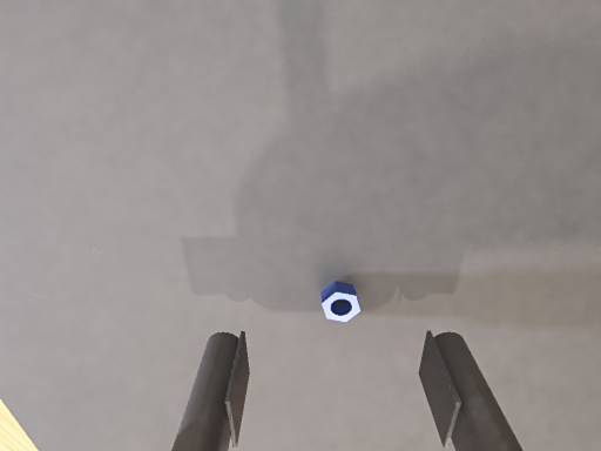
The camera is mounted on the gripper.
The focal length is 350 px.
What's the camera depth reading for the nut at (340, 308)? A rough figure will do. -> roughly 17 cm
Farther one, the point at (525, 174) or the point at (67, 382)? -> the point at (67, 382)
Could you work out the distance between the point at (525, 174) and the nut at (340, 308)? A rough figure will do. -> roughly 10 cm
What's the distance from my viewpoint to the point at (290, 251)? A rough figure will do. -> roughly 16 cm
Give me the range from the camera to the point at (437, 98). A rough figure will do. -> roughly 13 cm
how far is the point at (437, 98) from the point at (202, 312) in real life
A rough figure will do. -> roughly 14 cm
